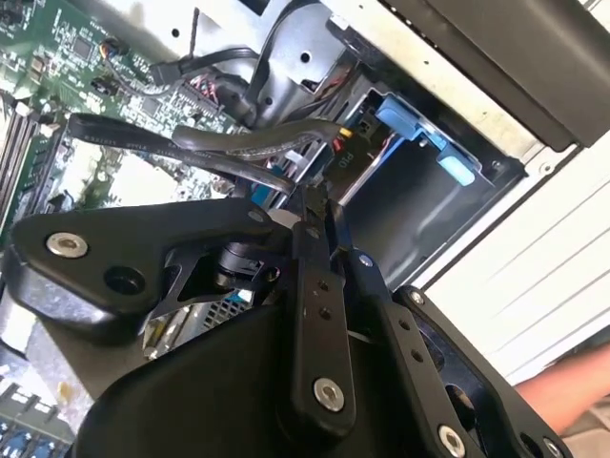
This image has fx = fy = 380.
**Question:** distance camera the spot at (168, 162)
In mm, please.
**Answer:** 308 mm

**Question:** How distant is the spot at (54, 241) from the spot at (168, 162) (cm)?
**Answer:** 25.5 cm

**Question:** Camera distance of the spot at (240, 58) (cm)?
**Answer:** 27.4 cm

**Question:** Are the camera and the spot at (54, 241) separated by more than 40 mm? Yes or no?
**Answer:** Yes

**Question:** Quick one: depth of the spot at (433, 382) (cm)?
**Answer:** 7.6 cm

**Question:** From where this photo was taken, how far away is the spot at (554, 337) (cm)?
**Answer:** 39.2 cm

